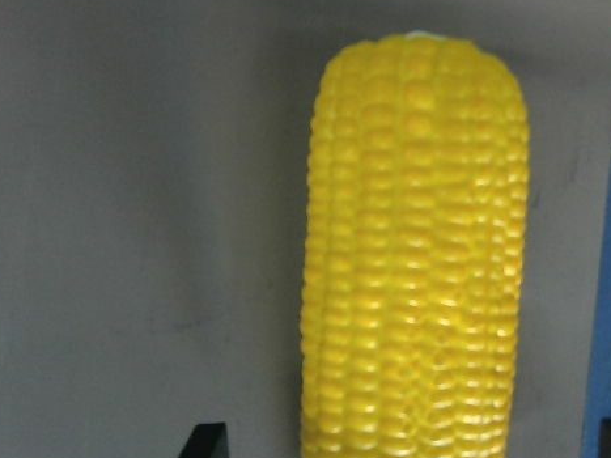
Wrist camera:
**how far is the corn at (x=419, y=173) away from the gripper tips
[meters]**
Around 0.077 meters, I'd say.

